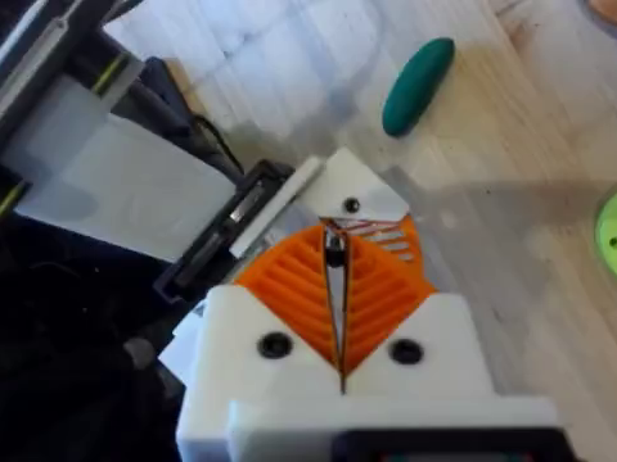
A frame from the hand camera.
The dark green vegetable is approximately 3 cm in width.
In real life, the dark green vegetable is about 9 cm long.
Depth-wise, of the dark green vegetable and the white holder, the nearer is the white holder.
